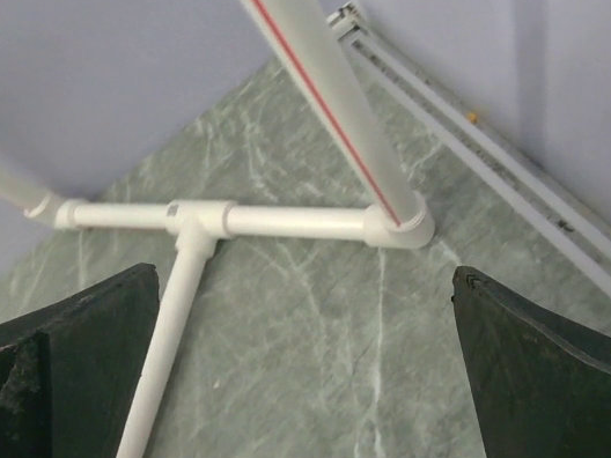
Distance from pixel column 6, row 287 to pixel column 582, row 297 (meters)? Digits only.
0.556
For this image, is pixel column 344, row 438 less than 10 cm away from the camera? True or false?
false
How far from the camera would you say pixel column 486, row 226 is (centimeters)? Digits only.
36.8
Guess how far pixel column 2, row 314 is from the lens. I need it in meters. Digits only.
0.537
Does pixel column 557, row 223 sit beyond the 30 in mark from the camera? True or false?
false
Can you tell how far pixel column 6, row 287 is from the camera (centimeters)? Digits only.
55.3
